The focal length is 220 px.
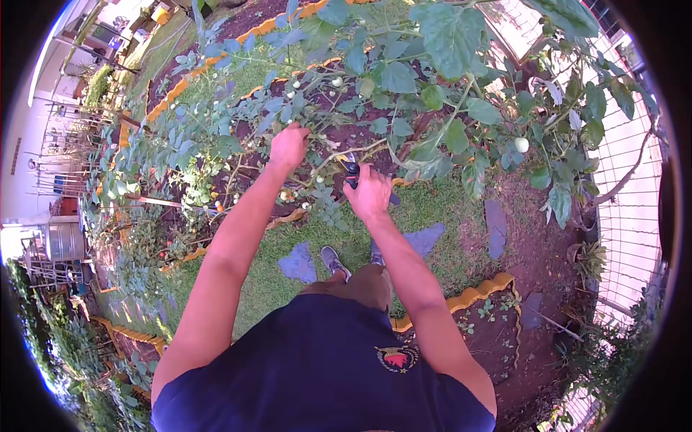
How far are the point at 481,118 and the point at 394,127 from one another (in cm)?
21.1

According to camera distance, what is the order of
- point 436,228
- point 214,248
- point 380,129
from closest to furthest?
1. point 214,248
2. point 380,129
3. point 436,228

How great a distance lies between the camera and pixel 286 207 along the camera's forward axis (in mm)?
1343

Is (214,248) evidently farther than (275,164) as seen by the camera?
No

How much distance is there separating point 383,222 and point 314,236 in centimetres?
105.2

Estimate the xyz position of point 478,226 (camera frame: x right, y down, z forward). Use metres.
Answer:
(0.988, 0.100, 1.331)

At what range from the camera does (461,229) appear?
4.393 ft

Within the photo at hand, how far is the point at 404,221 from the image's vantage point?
1386 mm

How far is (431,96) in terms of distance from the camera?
0.21 meters

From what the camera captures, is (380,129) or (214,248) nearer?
(214,248)

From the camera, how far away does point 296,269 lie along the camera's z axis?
4.792ft

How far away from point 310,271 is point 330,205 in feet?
3.02

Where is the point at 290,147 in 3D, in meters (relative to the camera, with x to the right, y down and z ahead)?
(-0.102, -0.139, 0.455)

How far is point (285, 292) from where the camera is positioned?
148.6 centimetres

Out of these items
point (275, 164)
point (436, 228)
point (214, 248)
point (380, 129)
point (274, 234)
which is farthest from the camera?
point (274, 234)

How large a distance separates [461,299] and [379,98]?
1374 millimetres

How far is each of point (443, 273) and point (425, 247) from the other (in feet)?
0.80

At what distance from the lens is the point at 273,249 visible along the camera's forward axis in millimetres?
1510

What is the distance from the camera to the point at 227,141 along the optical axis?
1.759ft

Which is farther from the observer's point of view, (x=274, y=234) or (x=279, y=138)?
(x=274, y=234)

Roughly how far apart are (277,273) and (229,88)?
5.309 feet

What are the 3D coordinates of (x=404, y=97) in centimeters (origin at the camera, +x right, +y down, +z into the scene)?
(11.7, -20.0, 33.7)

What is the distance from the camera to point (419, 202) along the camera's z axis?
137.2cm
